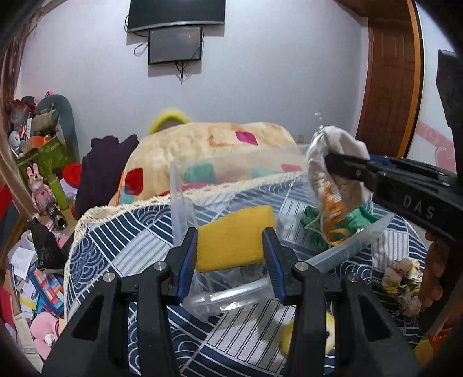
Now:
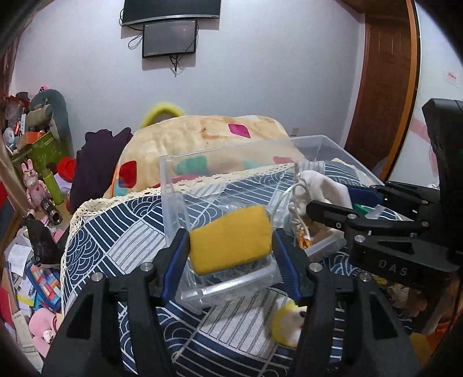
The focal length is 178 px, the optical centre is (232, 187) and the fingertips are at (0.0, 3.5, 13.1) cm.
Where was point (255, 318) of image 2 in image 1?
[265, 332]
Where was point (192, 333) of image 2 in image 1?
[199, 346]
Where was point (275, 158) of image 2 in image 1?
[283, 165]
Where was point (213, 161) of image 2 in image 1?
[220, 168]
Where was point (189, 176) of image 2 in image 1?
[197, 184]
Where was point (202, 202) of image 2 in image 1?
[211, 212]
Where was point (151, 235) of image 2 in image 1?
[158, 245]
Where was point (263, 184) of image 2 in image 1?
[272, 193]
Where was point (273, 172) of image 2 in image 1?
[282, 181]
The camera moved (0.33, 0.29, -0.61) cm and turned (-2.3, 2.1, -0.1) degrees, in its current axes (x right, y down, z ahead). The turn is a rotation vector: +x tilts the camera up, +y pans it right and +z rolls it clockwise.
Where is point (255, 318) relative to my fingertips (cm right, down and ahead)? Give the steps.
Same point in image 1: (265, 332)
Lens distortion: too large to triangulate
Depth: about 13.3 cm
Right of the camera: about 2.2 cm
Down from the camera: about 12.2 cm
Offset = (right, down, depth) - fingertips = (2.2, 12.2, 13.3) - (0.0, 3.5, 13.1) = (2.2, 8.7, 0.2) cm
If I closed now, would that point be between the fingertips? no
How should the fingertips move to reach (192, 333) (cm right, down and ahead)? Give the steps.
Same point in image 1: (199, 346)
Lens distortion: too large to triangulate
Depth: about 12.1 cm
Right of the camera: about -3.7 cm
Down from the camera: about 13.5 cm
Offset = (right, down, depth) - fingertips = (-3.7, 13.5, 12.1) - (0.0, 3.5, 13.1) = (-3.7, 10.0, -1.0) cm
If I closed now, would that point be between the fingertips? no
